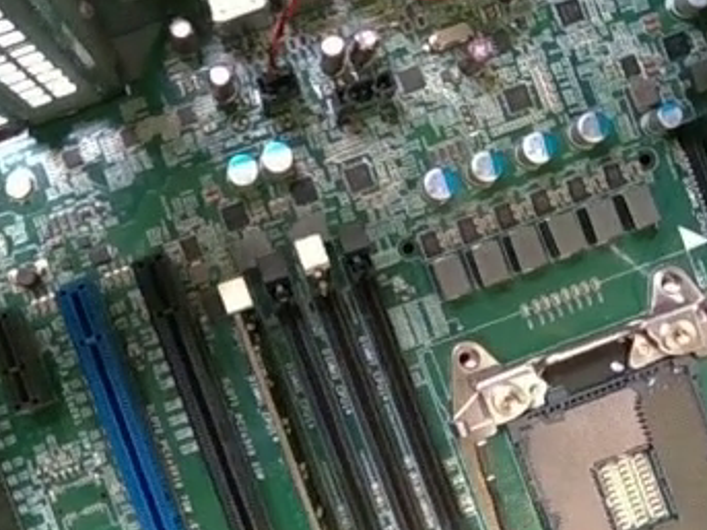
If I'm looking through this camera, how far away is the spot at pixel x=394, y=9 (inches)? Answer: Around 8.6 in.
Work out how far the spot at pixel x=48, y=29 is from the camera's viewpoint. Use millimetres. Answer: Around 160 mm.
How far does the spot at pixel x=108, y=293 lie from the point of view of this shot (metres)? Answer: Around 0.209 m.
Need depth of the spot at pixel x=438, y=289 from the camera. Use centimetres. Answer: Around 21.3 cm.
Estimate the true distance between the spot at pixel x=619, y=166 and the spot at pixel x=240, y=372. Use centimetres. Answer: Around 11.4 cm.
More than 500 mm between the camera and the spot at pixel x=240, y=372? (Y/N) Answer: N.
